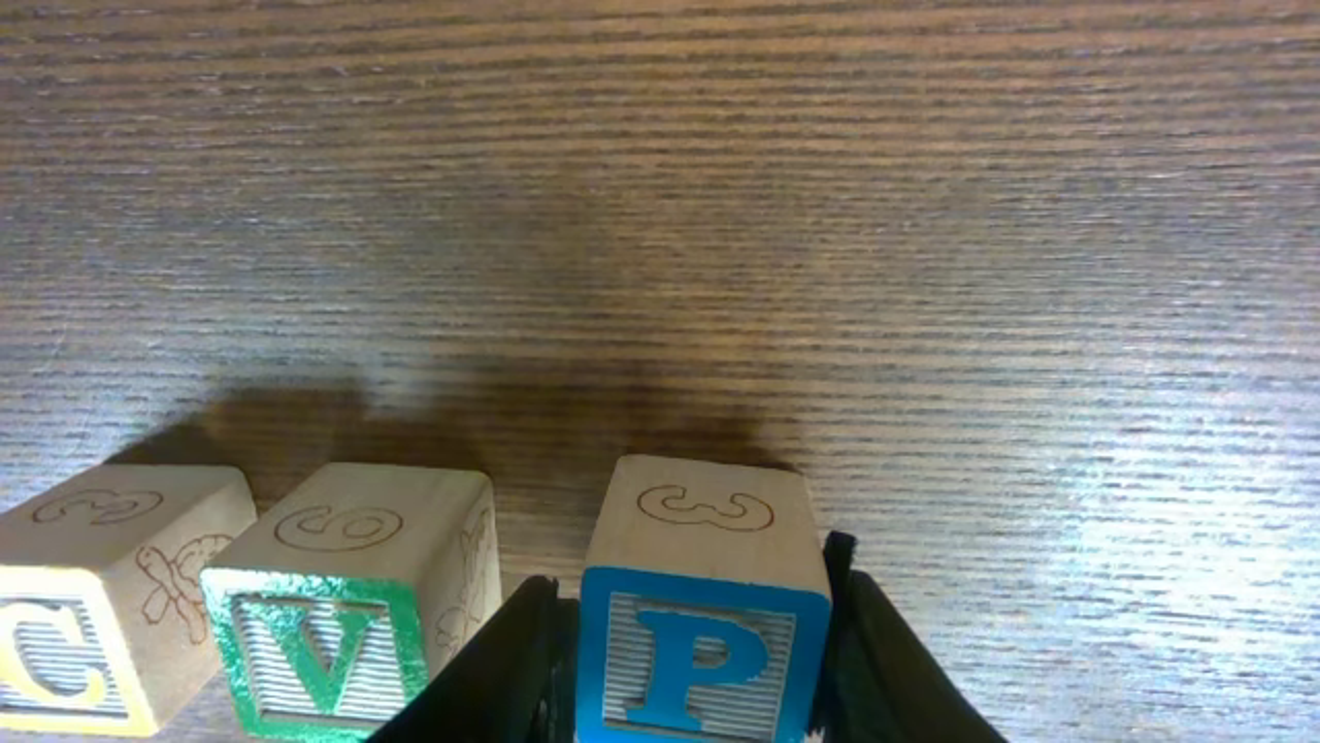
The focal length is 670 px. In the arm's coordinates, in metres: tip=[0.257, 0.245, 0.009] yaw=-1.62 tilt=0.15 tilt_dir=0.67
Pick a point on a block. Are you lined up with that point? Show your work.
Block: at (704, 580)
Going straight down, the gripper lands at: (652, 615)
Error right in the image ≈ 0.007 m
Error up in the image ≈ 0.015 m
Image right, in the arm's axes = (cos(yaw), sin(yaw)) = (cos(-1.62), sin(-1.62)) = (-0.049, -0.999)
Image up, in the arm's axes = (-sin(yaw), cos(yaw)) = (0.999, -0.049)
Move = error right × image right + error up × image up = 0.007 × (-0.049, -0.999) + 0.015 × (0.999, -0.049) = (0.015, -0.008) m
New position = tip + move = (0.257, 0.245) + (0.015, -0.008) = (0.272, 0.237) m
Distance to move = √(0.015² + (-0.008)²) = 0.017 m
Lined up (within 0.02 m)? 0.017 < 0.02, so yes
